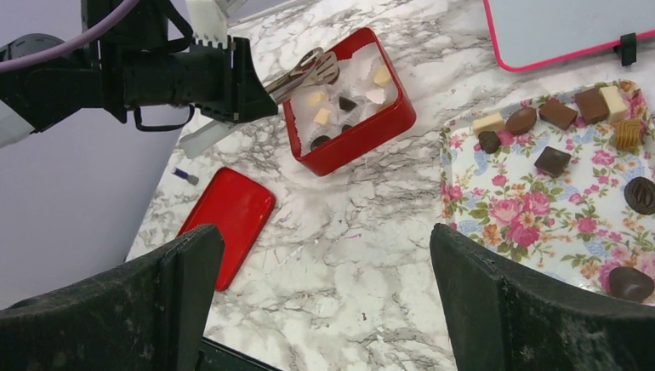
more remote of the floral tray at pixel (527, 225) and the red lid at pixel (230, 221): the red lid
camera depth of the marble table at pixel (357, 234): 50.5 centimetres
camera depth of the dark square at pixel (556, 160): 38.3 centimetres
